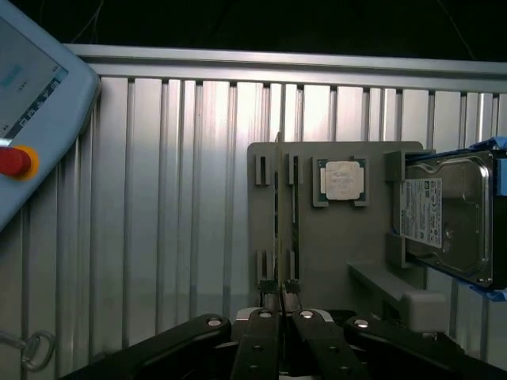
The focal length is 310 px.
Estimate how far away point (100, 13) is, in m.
1.197
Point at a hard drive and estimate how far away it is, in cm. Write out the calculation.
Position in the image: (453, 202)
Opposite edges: (452, 152), (452, 275)
Apparent span = 275 - 152 = 123 px
Physical span ≈ 10.3 cm
Distance from the camera = focal length · physical span / apparent span = 310 · 10.3 / 123 = 26.0 cm
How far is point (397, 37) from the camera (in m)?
1.206
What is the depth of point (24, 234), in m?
0.363
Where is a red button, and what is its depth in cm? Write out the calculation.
Position in the image: (14, 161)
Opposite edges: (15, 149), (15, 176)
Apparent span = 176 - 149 = 27 px
Physical span ≈ 2.7 cm
Distance from the camera = focal length · physical span / apparent span = 310 · 2.7 / 27 = 31.0 cm
